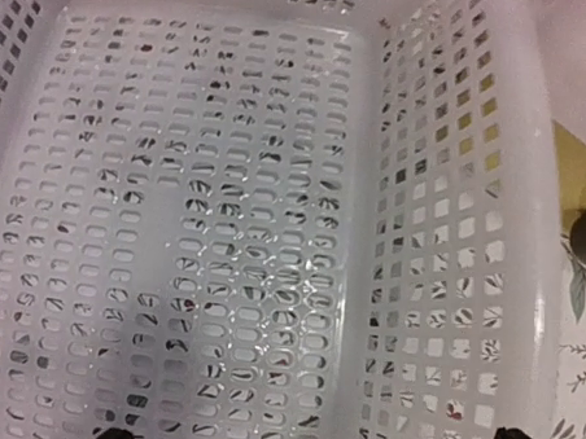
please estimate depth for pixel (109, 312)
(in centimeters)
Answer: 19.9 centimetres.
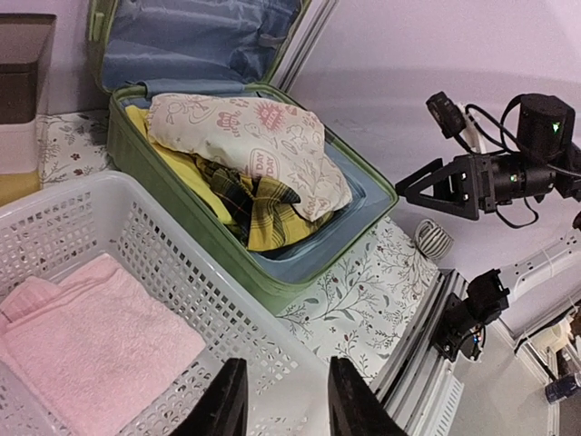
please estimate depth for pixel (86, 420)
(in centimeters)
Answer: 18.4 centimetres.
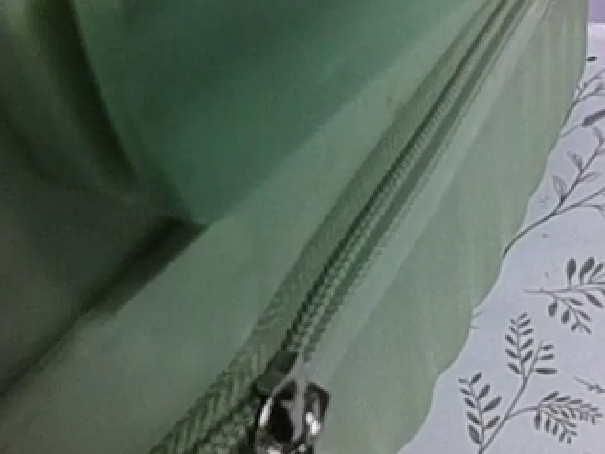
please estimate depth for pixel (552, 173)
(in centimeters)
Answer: 29.1 centimetres.
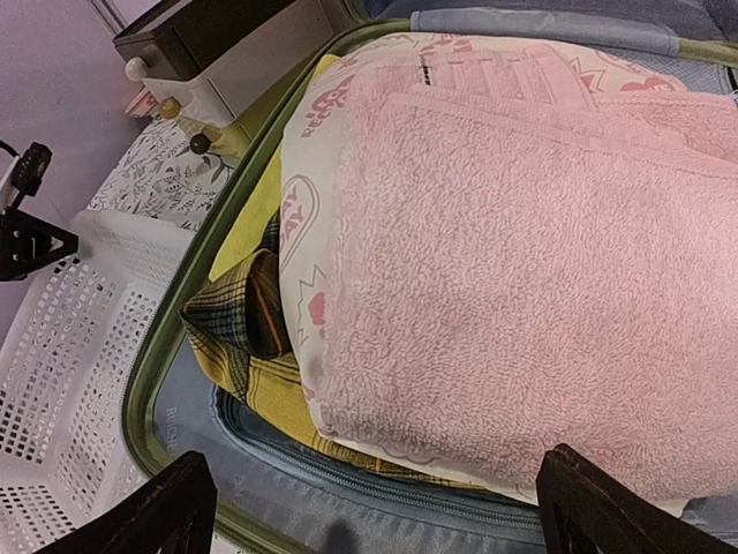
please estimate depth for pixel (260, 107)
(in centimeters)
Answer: 41.6 centimetres.
